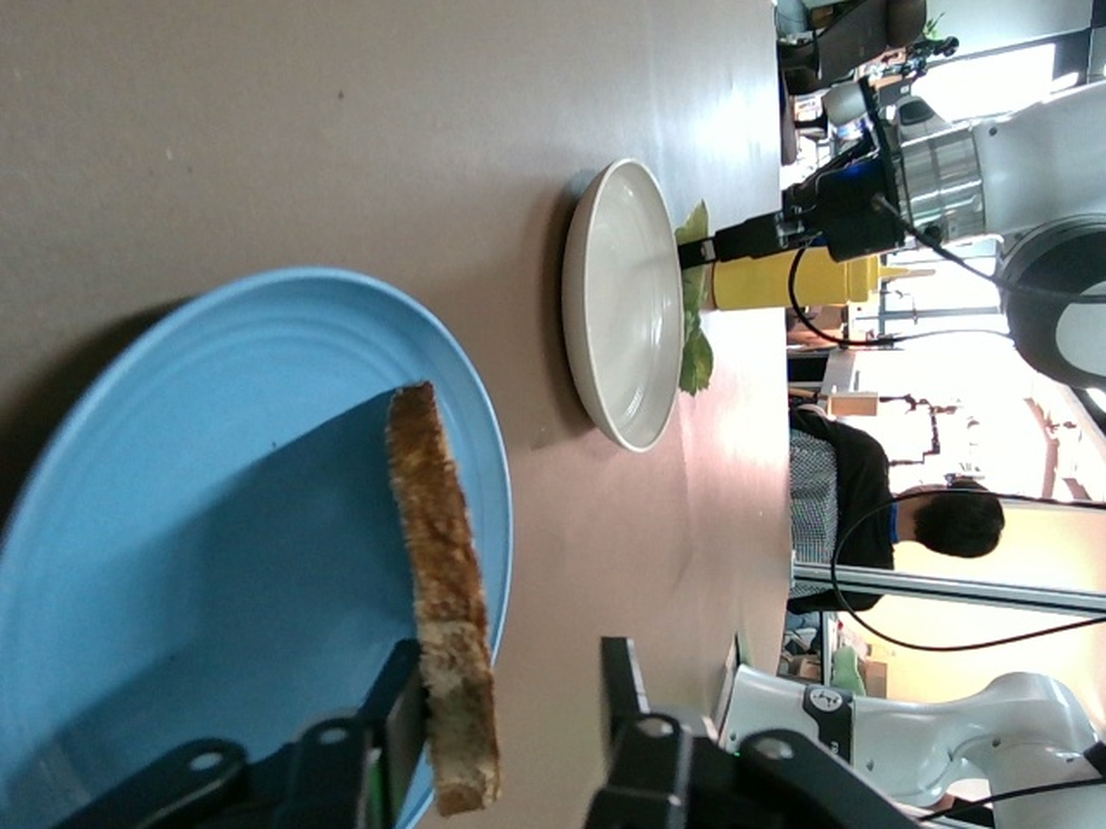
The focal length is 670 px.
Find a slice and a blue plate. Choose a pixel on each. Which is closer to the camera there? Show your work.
Slice: at (441, 603), depth ≈ 15.7 cm
Blue plate: at (208, 518), depth ≈ 19.4 cm
Compare the depths: 15.7 < 19.4
Closer: slice
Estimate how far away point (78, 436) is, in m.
0.148
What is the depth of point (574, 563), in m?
0.445
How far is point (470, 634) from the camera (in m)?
0.155
